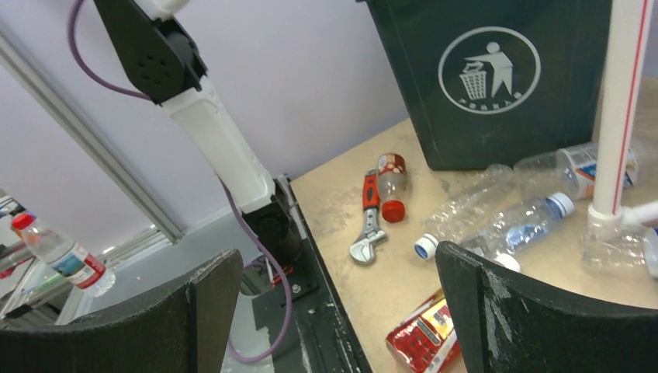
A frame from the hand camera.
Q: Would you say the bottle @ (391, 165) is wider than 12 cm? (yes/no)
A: no
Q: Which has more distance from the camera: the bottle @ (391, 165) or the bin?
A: the bottle
